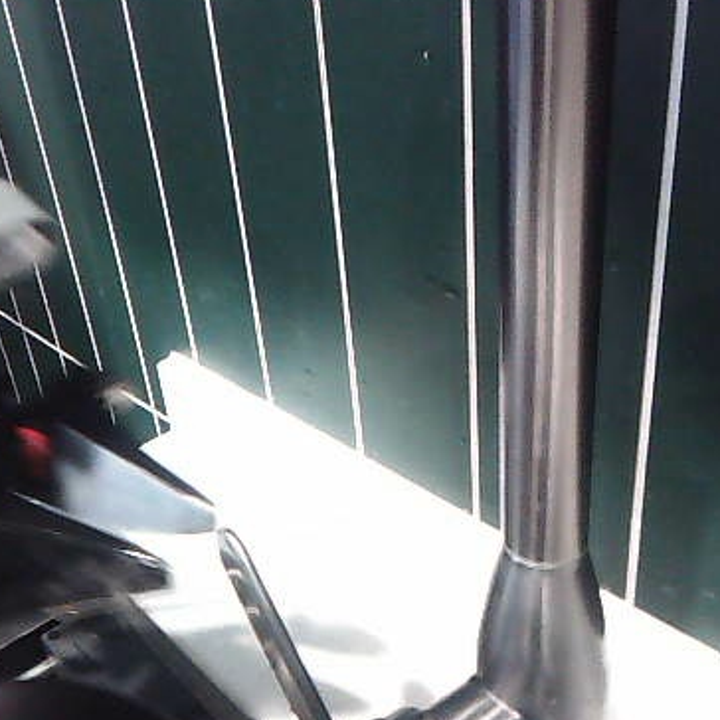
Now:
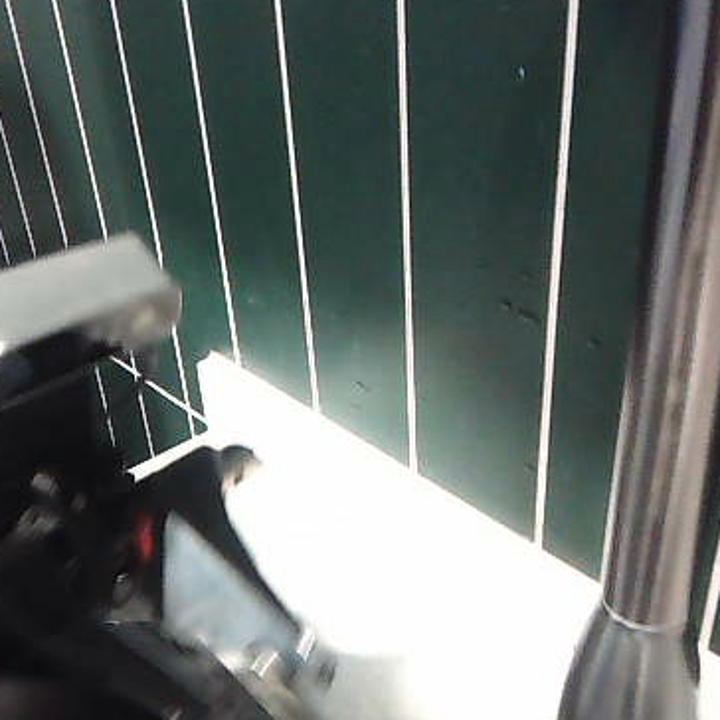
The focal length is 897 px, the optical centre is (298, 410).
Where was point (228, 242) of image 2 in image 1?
[179, 240]
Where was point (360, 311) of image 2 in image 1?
[301, 298]
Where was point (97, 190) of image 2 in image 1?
[55, 192]
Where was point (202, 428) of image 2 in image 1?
[166, 427]
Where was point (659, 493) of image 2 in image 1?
[540, 430]
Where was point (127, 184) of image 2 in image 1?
[83, 186]
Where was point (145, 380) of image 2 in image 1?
[113, 385]
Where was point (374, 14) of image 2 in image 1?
[295, 8]
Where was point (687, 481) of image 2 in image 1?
[564, 417]
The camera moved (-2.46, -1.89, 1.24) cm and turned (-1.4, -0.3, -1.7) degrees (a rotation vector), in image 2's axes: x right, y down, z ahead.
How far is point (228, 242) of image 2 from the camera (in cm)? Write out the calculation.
Match in image 1: (179, 240)
Lens distortion: small
Corrected for the turn = (179, 240) rotated by (1.4, 0.3, 1.7) degrees = (189, 214)
Parallax in x = 189 - 228 = -39 px
Pixels from centre = 189 - 298 = -109 px
Depth = (focal length * move right - pixels from centre * move ahead) / parallax = (897 * (-2.46) - (-109) * 1.24) / (-39) = (-2206.62 - (-135.16)) / (-39) = -2071.46 / (-39) = 53.1 cm
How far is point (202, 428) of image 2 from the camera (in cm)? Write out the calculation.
Match in image 1: (166, 427)
Lens distortion: small
Corrected for the turn = (166, 427) rotated by (1.4, 0.3, 1.7) degrees = (171, 401)
Parallax in x = 171 - 202 = -31 px
Pixels from centre = 171 - 298 = -127 px
Depth = (focal length * move right - pixels from centre * move ahead) / parallax = (897 * (-2.46) - (-127) * 1.24) / (-31) = (-2206.62 - (-157.48)) / (-31) = -2049.14 / (-31) = 66.1 cm
